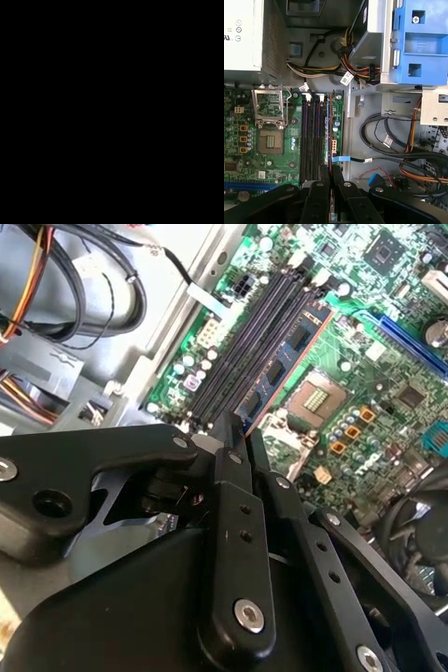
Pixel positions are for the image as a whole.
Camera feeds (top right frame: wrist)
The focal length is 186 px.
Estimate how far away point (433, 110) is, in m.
0.163
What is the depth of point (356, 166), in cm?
33.0
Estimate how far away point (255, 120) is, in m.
0.311
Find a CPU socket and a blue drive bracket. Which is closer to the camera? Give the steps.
CPU socket: pixel (269, 139), depth ≈ 31.2 cm
Blue drive bracket: pixel (419, 41), depth ≈ 15.6 cm
Comparison: 15.6 < 31.2
Answer: blue drive bracket
